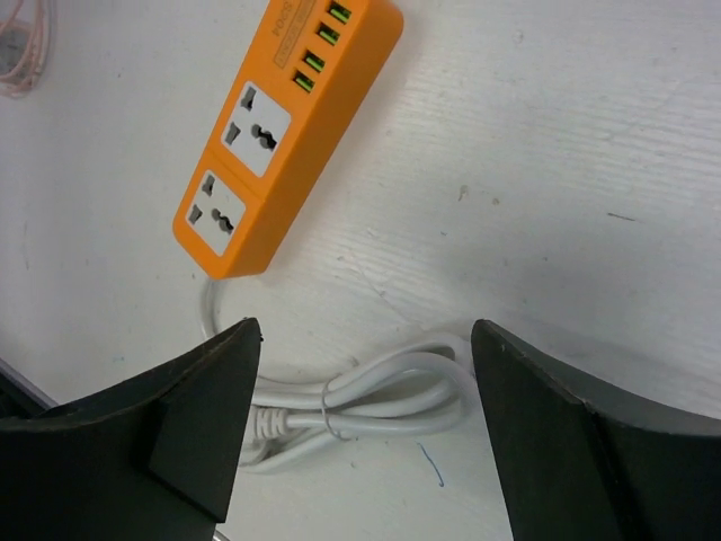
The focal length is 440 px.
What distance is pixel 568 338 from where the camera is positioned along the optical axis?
0.183 m

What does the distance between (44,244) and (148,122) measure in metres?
0.175

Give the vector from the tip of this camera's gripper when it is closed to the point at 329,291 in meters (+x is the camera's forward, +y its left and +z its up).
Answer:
(0.089, 0.020, 0.011)

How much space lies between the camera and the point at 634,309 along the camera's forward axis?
0.170 m

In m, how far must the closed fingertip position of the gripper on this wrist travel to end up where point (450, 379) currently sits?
0.064

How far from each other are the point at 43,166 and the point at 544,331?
40.1 centimetres

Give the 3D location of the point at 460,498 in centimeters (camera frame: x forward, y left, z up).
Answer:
(21.7, -4.5, -10.9)

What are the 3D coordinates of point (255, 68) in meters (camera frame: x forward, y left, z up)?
(0.204, 0.053, 0.097)

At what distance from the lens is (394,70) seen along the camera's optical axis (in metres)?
0.204

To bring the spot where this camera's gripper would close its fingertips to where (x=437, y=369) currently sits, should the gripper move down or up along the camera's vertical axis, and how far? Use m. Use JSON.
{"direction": "down", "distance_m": 0.022}

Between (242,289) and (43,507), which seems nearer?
(43,507)

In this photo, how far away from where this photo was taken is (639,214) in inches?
6.50

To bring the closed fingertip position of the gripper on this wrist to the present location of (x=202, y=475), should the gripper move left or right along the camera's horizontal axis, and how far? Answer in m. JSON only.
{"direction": "left", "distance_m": 0.036}

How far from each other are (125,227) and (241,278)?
0.117m

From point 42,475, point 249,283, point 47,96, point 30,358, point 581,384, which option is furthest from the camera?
point 30,358

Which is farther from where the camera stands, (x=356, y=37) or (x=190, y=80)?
(x=190, y=80)

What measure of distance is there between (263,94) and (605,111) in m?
0.145

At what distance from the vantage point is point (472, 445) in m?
0.210

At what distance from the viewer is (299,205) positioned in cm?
23.7

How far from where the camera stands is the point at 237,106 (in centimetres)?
21.1

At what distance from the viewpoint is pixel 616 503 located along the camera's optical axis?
0.210ft

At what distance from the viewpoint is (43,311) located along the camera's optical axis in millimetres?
394

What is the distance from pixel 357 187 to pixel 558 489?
16.8cm

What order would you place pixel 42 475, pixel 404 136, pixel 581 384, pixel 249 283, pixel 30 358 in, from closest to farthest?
1. pixel 42 475
2. pixel 581 384
3. pixel 404 136
4. pixel 249 283
5. pixel 30 358

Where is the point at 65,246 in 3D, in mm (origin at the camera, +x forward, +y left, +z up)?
(361, 250, 26)

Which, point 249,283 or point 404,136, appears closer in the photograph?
point 404,136

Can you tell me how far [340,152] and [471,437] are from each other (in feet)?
0.503
